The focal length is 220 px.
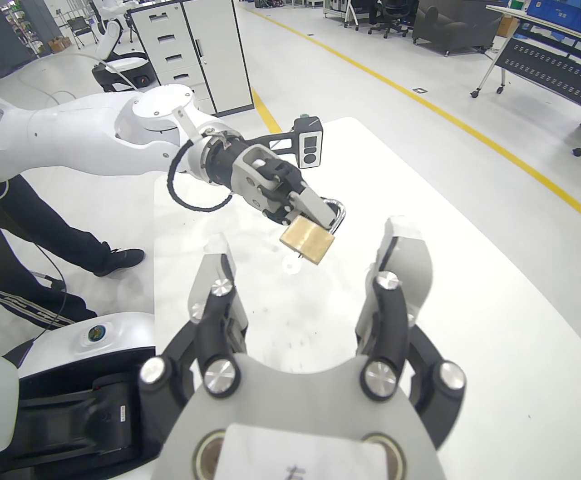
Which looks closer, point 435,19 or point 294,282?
point 294,282

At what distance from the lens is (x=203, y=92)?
6.791 ft

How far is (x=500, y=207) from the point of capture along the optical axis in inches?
50.25

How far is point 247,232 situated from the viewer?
0.434 metres

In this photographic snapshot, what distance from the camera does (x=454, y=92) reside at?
223.7 centimetres

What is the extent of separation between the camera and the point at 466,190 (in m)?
1.382

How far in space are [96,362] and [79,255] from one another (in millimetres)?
650

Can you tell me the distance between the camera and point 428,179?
57.76 inches

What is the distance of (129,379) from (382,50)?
454.3cm

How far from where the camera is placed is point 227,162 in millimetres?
242

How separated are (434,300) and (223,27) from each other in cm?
249.0

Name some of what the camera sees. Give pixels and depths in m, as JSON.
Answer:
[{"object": "small brass padlock", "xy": [308, 243], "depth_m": 0.217}, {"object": "small silver round-headed key", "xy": [290, 263], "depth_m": 0.385}]

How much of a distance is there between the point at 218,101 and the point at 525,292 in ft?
8.594

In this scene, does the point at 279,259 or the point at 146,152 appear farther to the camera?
the point at 279,259

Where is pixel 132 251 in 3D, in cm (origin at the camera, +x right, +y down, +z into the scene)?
(-95.0, 12.6, 123.4)

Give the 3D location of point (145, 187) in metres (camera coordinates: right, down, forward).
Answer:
(-1.163, -0.329, 1.644)

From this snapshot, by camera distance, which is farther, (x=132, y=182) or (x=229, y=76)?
(x=229, y=76)

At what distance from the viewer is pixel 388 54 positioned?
3.075m
